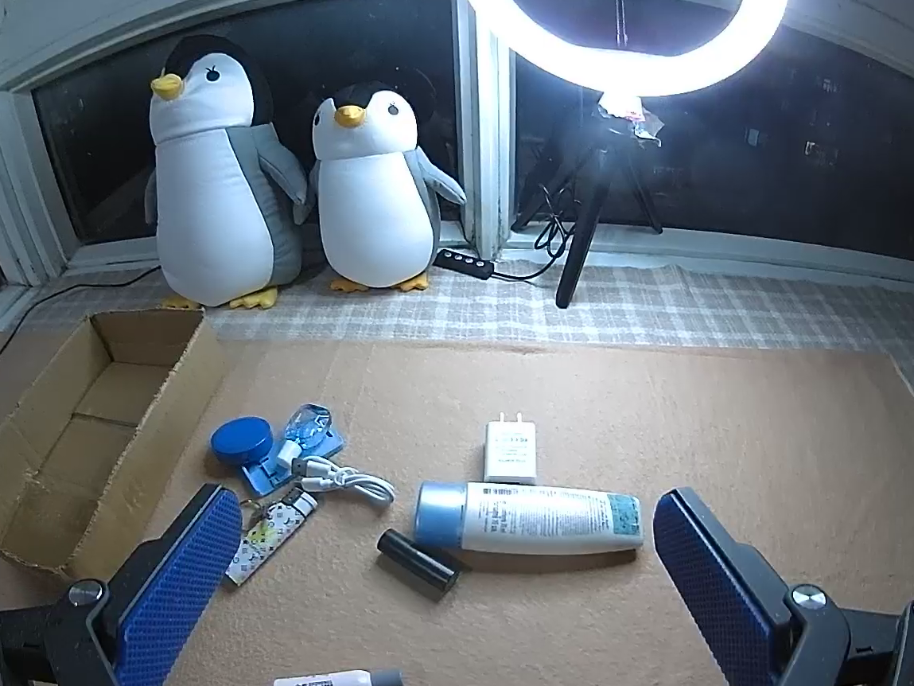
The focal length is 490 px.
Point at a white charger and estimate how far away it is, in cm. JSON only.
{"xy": [511, 439], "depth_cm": 32.8}
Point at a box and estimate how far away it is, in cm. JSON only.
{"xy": [65, 489], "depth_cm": 31.0}
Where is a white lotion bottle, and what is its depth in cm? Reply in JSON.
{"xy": [484, 518], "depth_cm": 27.5}
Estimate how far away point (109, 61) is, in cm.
45.3
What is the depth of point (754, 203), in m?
0.53
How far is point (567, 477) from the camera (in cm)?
32.6
